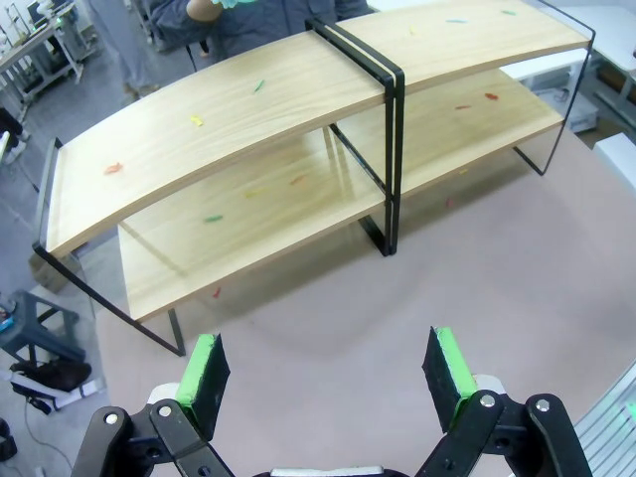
need distance the surface at column 258, row 453 to the surface at column 52, row 76
5.088 m
Which has the larger distance to the camera, the surface at column 558, row 26 or the surface at column 32, row 263?
The surface at column 32, row 263
How big is the depth gap between the surface at column 52, row 76 and the surface at column 492, row 52?
3.010 m
Estimate how far from the lens the surface at column 331, row 332 is.
0.572 m
Give the 3D distance separating the surface at column 331, row 332 and the surface at column 558, row 26.
0.639 m
Depth estimate for the surface at column 258, row 453, please.
0.483 m
Please report the distance between the lens and the surface at column 334, row 160.
0.554 m
Now find how far the surface at column 492, row 52 is from the surface at column 32, row 263.
2.320 m
